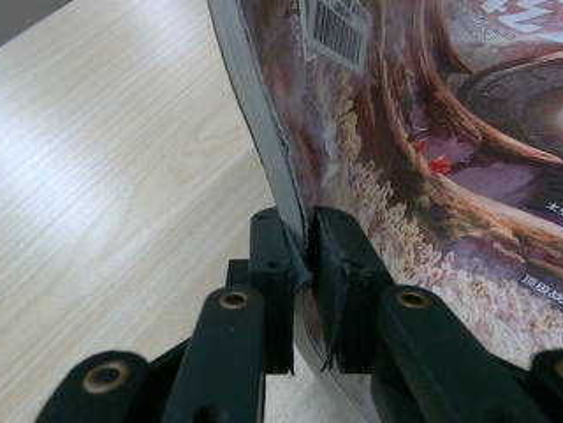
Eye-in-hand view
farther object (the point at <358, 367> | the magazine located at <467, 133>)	The magazine located at <467, 133>.
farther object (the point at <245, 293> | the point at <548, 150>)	The point at <548, 150>.
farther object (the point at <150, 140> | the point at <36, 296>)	The point at <150, 140>.
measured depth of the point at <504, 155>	0.164 meters.
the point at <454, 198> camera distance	0.152 meters.
